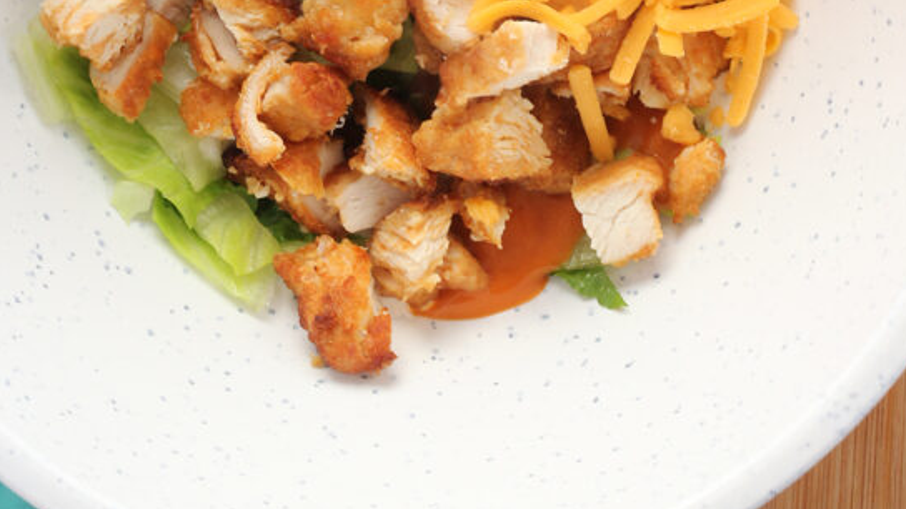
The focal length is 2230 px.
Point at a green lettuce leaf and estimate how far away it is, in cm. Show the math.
Position in the image: (110, 127)
Edges: (29, 27), (195, 218)
Apparent size = √((195 - 29)² + (218 - 27)²) = 253 px
True size ≈ 5.5 cm
Depth = focal length · true size / apparent size = 2230 · 5.5 / 253 = 48.5 cm
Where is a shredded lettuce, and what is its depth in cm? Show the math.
Position in the image: (160, 175)
Edges: (20, 35), (270, 281)
Apparent size = √((270 - 20)² + (281 - 35)²) = 351 px
True size ≈ 7.6 cm
Depth = focal length · true size / apparent size = 2230 · 7.6 / 351 = 48.3 cm
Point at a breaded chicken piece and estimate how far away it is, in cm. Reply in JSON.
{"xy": [99, 2], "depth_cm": 47.8}
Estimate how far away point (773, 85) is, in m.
0.480
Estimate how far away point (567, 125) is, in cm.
49.2
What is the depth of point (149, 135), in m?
0.493
